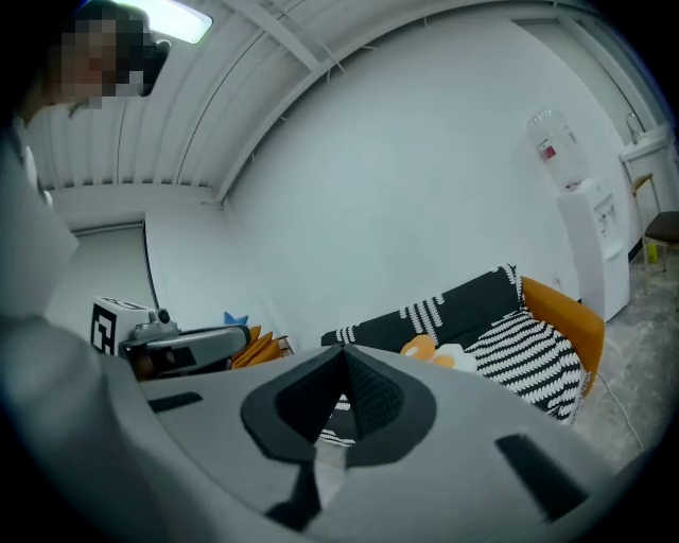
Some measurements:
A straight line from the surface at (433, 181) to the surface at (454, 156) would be 0.235 metres long.
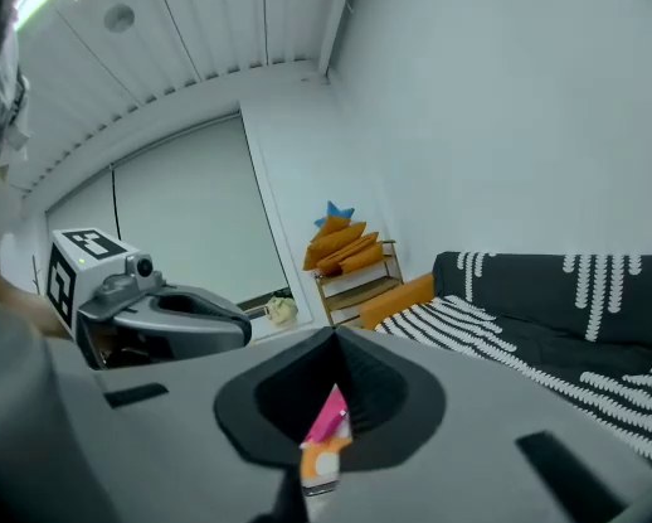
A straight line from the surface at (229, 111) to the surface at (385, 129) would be 1.709 metres long.
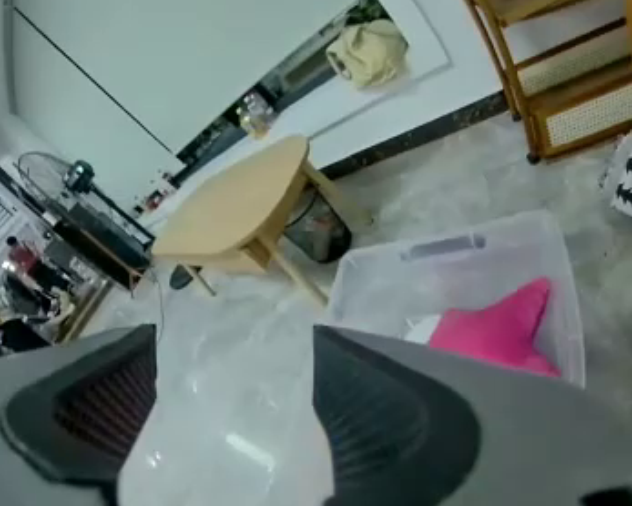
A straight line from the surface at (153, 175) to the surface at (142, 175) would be 0.140 metres long.
